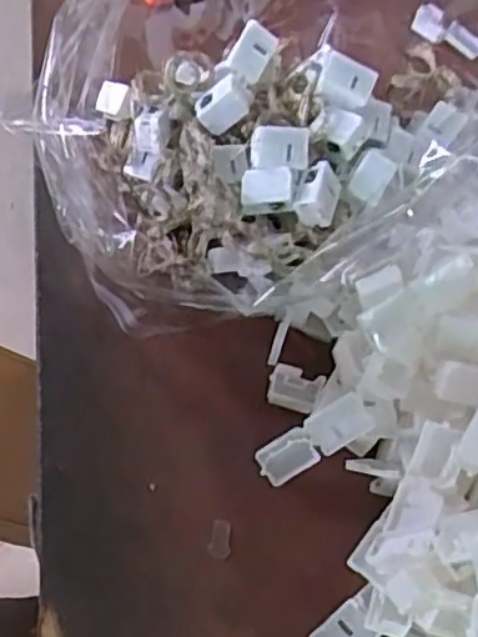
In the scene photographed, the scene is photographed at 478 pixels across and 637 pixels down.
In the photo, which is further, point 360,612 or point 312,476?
point 312,476

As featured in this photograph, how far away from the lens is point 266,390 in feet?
1.242

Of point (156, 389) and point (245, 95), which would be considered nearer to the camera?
point (156, 389)

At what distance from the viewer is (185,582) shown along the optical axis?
1.009ft

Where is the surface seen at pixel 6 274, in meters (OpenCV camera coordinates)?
(-0.425, -0.079, 1.307)

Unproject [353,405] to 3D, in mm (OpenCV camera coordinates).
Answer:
(52, 41, 340)

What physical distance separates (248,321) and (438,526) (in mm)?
141

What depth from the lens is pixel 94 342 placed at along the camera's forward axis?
1.202 feet

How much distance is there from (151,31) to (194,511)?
307mm

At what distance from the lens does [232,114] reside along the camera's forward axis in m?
0.419

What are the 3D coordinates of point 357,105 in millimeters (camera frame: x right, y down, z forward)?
(58, -105, 403)

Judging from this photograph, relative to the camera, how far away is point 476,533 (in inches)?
11.11

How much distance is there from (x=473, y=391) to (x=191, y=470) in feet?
0.423

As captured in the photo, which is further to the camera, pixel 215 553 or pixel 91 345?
pixel 91 345

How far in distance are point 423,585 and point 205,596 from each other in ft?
0.299

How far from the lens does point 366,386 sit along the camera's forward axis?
13.46 inches

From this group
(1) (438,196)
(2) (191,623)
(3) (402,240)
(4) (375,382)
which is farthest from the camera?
(1) (438,196)

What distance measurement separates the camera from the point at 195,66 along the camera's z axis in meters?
0.438

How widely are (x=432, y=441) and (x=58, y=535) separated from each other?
0.555ft

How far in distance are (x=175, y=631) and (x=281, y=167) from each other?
0.230 m

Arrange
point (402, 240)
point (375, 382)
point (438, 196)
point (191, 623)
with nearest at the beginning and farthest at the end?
point (191, 623)
point (375, 382)
point (402, 240)
point (438, 196)

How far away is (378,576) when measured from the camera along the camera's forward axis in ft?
1.003

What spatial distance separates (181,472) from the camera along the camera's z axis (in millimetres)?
338
